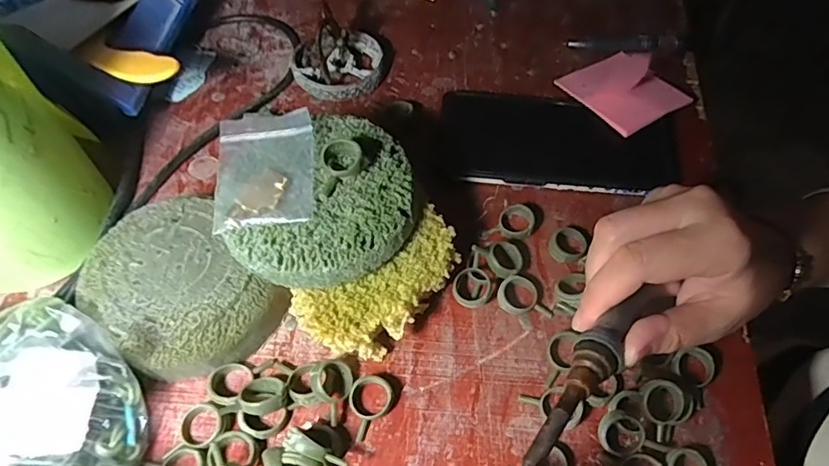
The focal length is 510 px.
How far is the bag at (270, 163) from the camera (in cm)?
26.9
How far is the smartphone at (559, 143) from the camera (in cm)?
36.6
